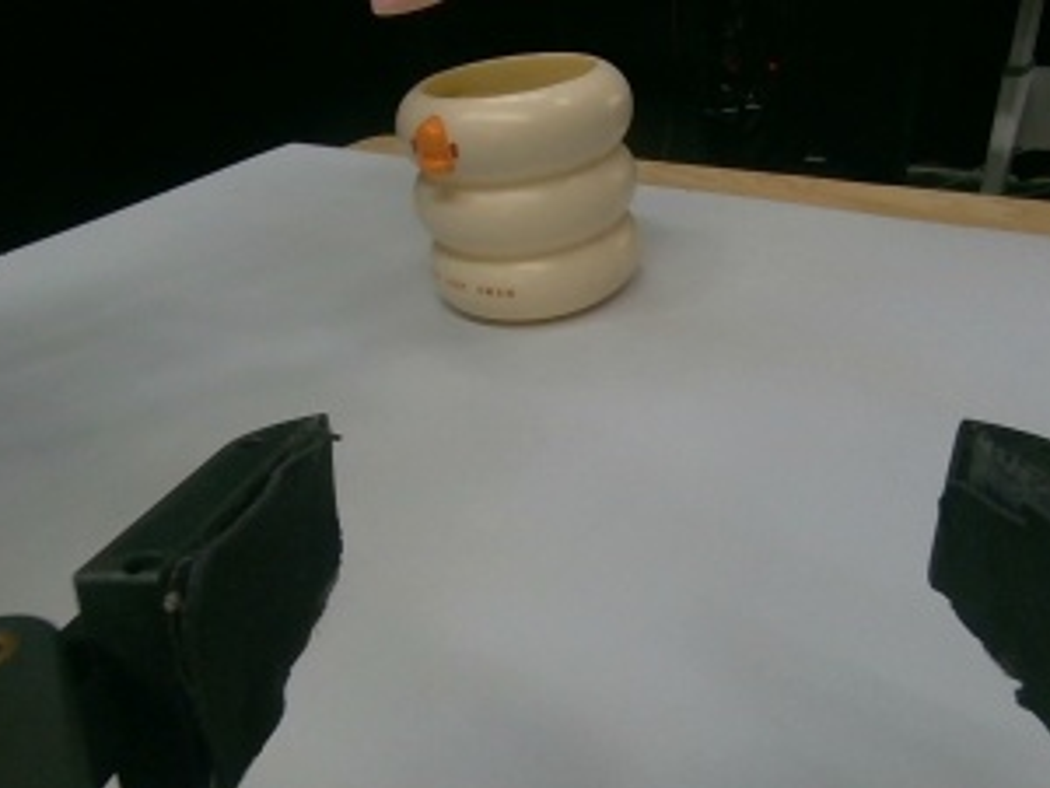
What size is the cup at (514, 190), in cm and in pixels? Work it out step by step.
Physical span ≈ 9.8 cm
Edge pixels: (416, 210), (636, 166)
Span in pixels = √((636 - 416)² + (210 - 166)²) = 224 px
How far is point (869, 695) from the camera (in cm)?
18.1
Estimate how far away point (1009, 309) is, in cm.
31.2
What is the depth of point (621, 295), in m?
0.363
